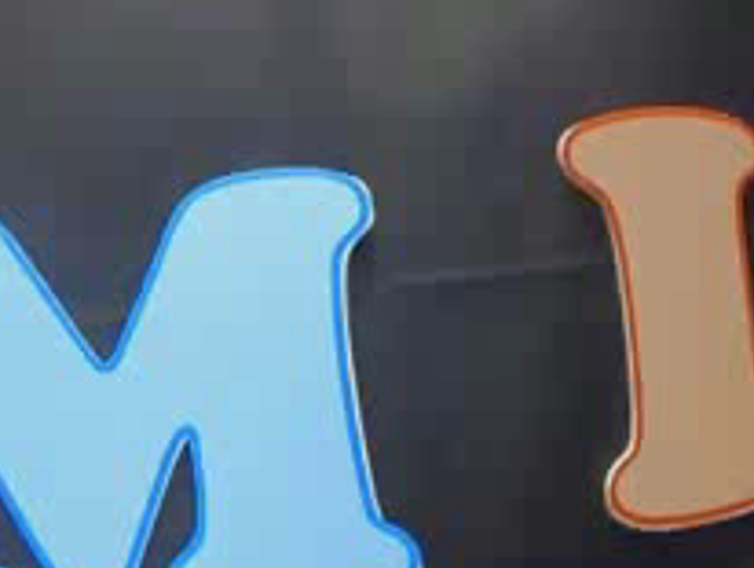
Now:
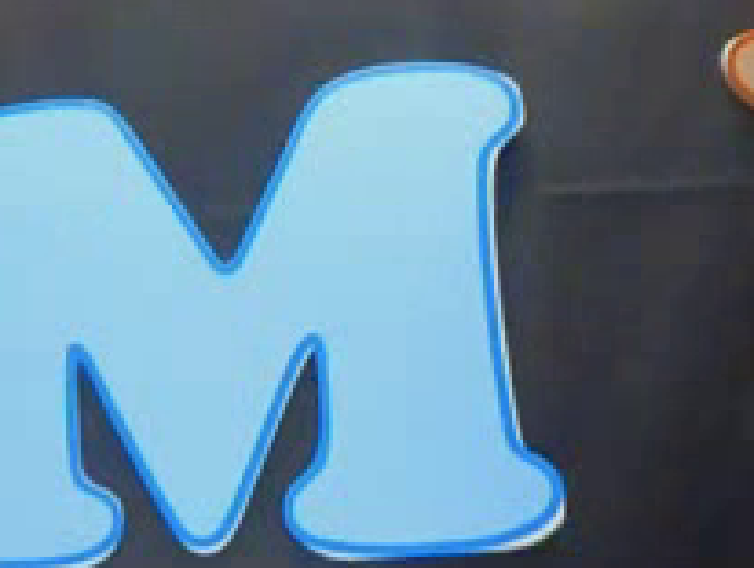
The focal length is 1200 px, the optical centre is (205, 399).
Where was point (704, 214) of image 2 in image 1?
[546, 295]
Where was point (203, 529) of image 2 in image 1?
out of view
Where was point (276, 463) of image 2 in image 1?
[158, 542]
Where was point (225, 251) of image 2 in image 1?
[104, 351]
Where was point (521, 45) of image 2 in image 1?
[374, 141]
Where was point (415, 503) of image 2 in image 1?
out of view
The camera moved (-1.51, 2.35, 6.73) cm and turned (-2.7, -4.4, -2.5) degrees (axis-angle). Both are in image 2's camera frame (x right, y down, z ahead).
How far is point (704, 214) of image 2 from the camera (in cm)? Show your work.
In image 1: (546, 295)
Lens distortion: too large to triangulate
Estimated depth ≈ 64.6 cm
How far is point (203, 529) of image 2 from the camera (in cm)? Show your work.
In image 1: out of view, so can't triangulate
Estimated depth ≈ 64.6 cm
